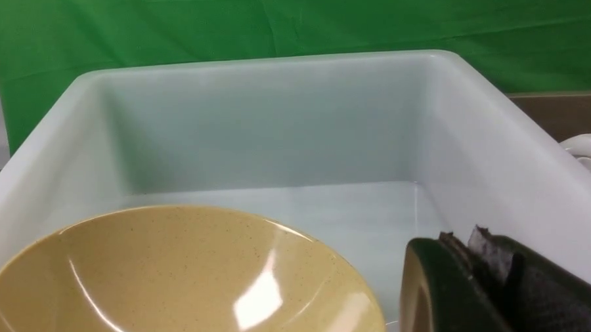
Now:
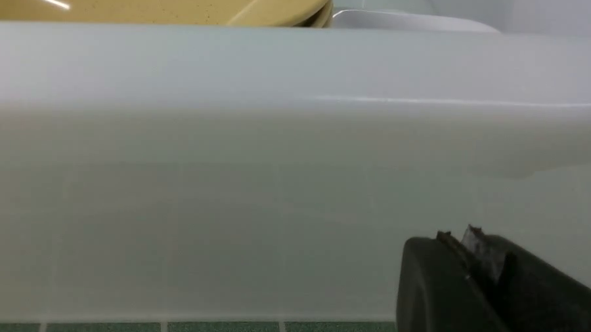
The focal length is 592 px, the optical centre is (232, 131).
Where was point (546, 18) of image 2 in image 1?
out of view
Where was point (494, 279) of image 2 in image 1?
on the gripper
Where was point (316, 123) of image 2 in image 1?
out of view
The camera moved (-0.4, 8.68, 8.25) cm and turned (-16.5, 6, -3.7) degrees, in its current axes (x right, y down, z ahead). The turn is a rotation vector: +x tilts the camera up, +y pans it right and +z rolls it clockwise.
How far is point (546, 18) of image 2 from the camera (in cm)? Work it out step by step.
Match in image 1: out of view, so can't triangulate
Depth by eye ≈ 32.0 cm
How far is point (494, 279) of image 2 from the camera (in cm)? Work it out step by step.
Match in image 1: it moves with the camera, so can't triangulate
Depth by eye ≈ 9.9 cm
